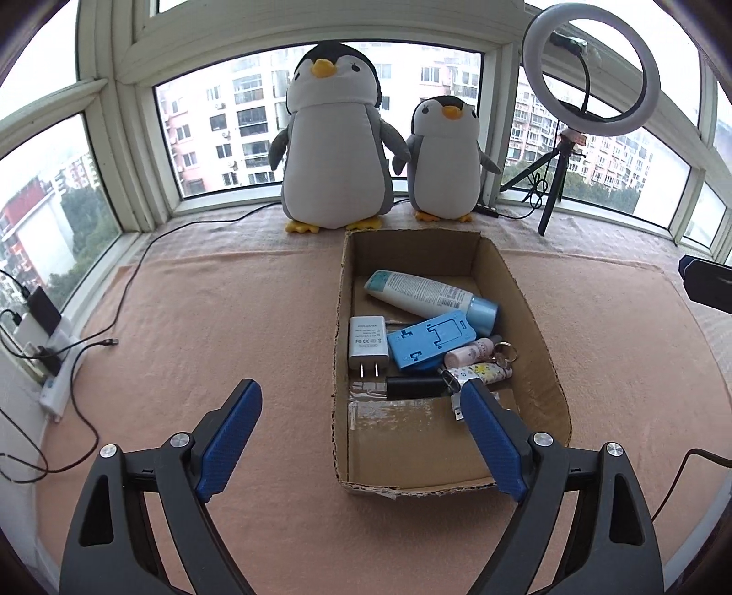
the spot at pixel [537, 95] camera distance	28.9 cm
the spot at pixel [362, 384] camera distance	24.3 cm
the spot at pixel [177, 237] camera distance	45.1 cm
